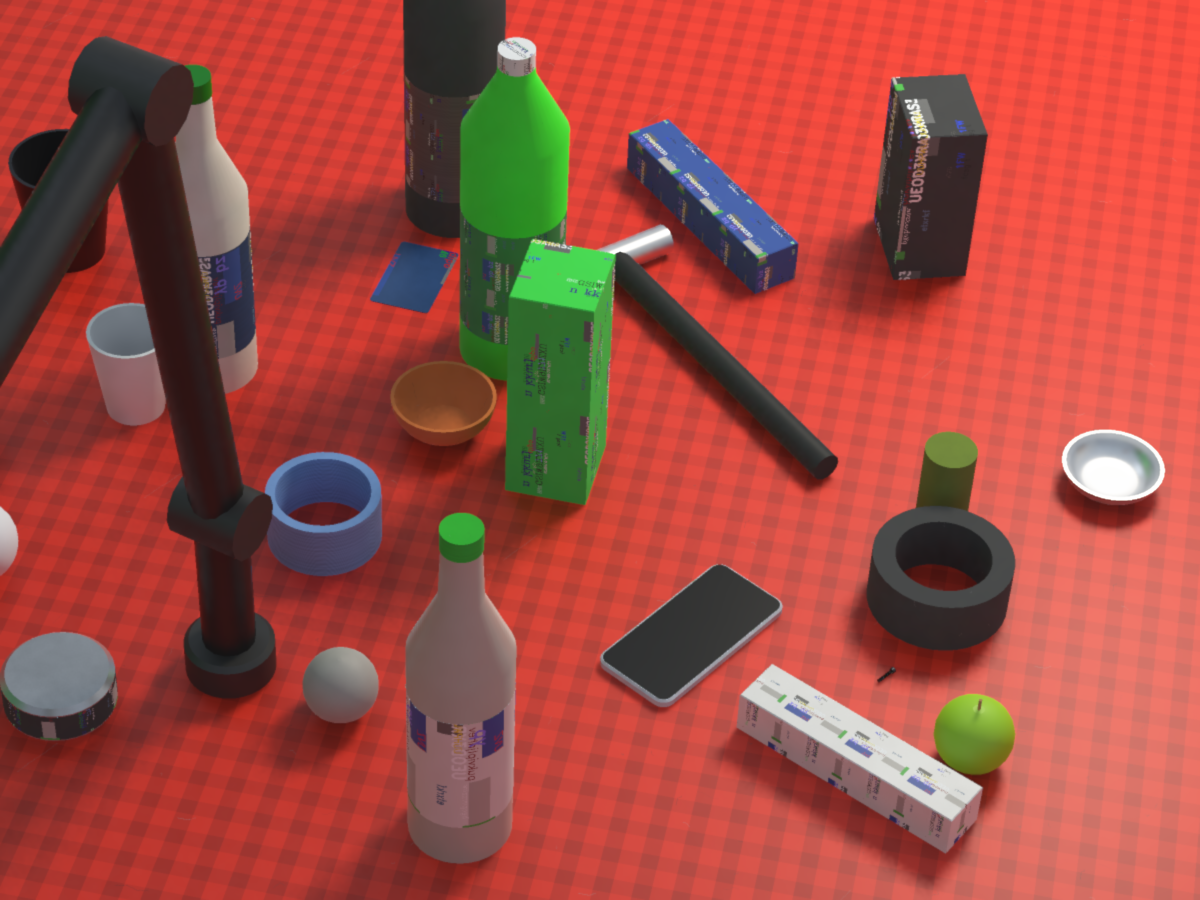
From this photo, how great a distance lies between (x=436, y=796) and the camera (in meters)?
2.08

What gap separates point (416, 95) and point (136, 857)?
756mm

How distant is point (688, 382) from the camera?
8.225 ft

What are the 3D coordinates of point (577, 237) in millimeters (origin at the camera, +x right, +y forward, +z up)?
(-20, 2643, 190)

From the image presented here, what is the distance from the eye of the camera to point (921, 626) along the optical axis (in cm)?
227.7

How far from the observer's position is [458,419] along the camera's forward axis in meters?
2.46

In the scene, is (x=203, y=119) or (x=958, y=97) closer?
(x=203, y=119)

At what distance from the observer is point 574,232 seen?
2.65 meters

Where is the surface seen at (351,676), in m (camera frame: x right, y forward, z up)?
(-0.183, 2.179, -0.167)

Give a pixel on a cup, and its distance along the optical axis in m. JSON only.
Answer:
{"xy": [126, 363], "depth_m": 2.384}

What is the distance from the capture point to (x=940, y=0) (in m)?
2.94

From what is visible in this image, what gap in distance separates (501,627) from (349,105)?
2.967ft

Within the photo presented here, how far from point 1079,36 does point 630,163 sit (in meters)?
0.50

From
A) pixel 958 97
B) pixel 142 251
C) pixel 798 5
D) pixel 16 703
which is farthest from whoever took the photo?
pixel 798 5

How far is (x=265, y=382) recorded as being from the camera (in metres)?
2.49

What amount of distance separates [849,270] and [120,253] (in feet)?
2.12

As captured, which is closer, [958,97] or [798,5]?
[958,97]

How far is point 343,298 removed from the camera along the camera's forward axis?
8.434 feet
